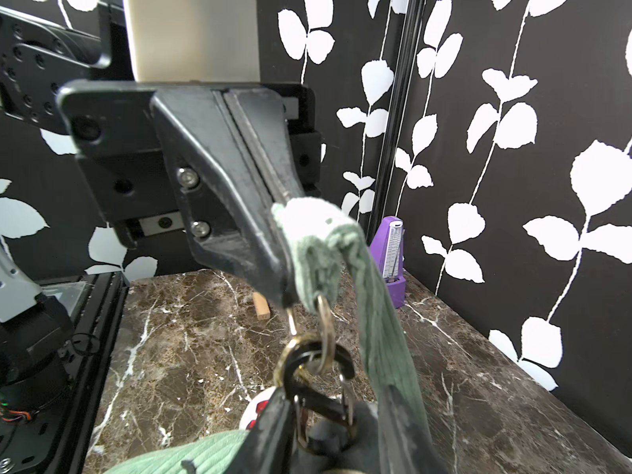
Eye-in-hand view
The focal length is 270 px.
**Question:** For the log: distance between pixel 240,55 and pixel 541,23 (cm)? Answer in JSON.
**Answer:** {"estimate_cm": 59.2}

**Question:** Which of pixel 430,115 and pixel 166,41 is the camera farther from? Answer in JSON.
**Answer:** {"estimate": "pixel 430,115"}

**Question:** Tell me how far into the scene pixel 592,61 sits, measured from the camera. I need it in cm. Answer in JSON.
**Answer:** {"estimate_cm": 37.7}

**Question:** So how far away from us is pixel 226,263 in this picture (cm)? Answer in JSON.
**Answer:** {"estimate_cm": 9.4}

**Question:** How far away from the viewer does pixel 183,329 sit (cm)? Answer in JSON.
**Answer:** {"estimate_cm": 52.6}

